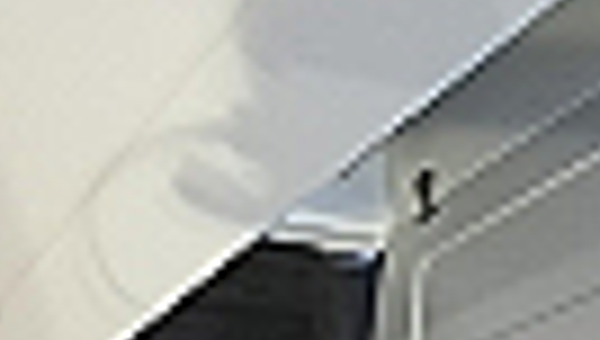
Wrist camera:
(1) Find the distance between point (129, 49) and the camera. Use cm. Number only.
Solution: 55.5
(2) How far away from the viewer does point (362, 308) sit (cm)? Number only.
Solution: 130.6
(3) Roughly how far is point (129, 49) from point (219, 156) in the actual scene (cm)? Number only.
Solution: 10.3
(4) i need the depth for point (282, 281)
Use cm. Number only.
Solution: 125.3
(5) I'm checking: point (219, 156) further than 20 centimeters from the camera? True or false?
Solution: true
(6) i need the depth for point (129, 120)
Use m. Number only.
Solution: 0.576
